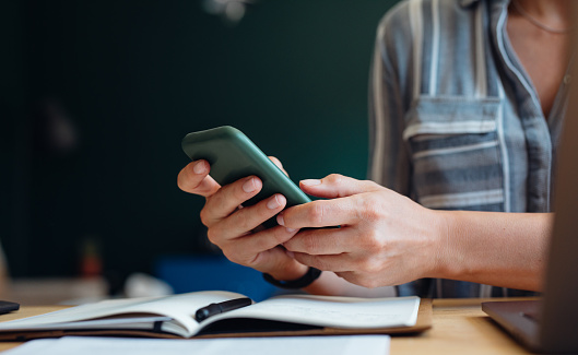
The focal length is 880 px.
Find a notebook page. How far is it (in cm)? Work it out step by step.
Pixel: (332, 310)
Edges: (203, 321), (417, 310)
Size in the image = √((417 - 203)² + (321 - 310)²) = 214 px
Physical size ≈ 19.1 cm
Distance from the camera = focal length × physical size / size in the image = 880 × 19.1 / 214 = 78.5 cm
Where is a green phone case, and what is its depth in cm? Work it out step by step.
Pixel: (240, 163)
Edges: (189, 133), (309, 201)
Size in the image = √((309 - 189)² + (201 - 133)²) = 138 px
Physical size ≈ 12.7 cm
Distance from the camera = focal length × physical size / size in the image = 880 × 12.7 / 138 = 81.0 cm
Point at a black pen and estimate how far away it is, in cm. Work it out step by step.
Pixel: (221, 308)
Edges: (195, 316), (250, 299)
Size in the image = √((250 - 195)² + (316 - 299)²) = 58 px
Physical size ≈ 5.2 cm
Distance from the camera = focal length × physical size / size in the image = 880 × 5.2 / 58 = 78.9 cm
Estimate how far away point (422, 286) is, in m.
1.192
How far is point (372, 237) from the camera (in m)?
0.834
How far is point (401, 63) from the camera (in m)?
1.216
